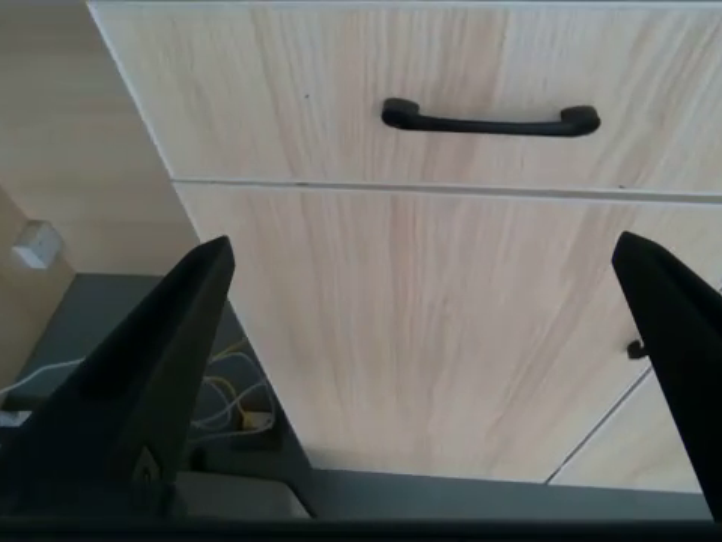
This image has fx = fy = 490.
distance from camera to the drawer handle located at 491,122?
Answer:
12.0 inches
camera to the point at 206,54 distance pls
Answer:
11.4 inches
Range to the point at 208,193?
Answer:
15.6 inches
What's the distance to the point at 63,35 from the camera position?
Answer:
31.4 inches
what depth is the point at 385,243 at
Answer:
17.7 inches
How much further away from here is the point at 42,104 than the point at 704,134?
Answer:
23.0 inches
